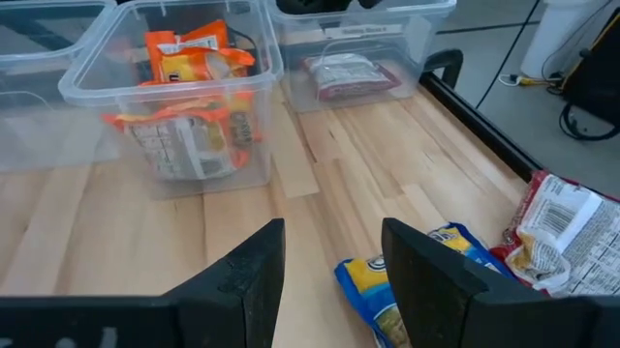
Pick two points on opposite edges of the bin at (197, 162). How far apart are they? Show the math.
Actual size: about 16.0 cm
Edges: (65, 99), (269, 99)
Apparent size = 269 - 65 = 204 px
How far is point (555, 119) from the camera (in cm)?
191.6
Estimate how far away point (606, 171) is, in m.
1.581
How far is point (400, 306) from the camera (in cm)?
9.1
